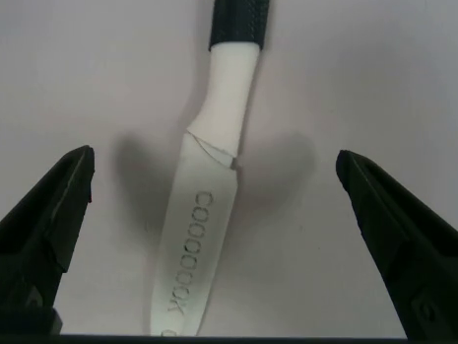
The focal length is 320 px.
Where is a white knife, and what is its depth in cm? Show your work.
Location: (205, 181)
Opposite edges: (180, 155), (232, 167)
Span in the image = √((232 − 180)² + (167 − 155)²) = 53 px
True span ≈ 2.7 cm
Distance from the camera = focal length × true span / span in the image = 320 × 2.7 / 53 = 16.3 cm
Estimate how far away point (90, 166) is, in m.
0.124
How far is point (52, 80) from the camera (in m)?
0.169
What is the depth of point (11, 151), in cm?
16.9
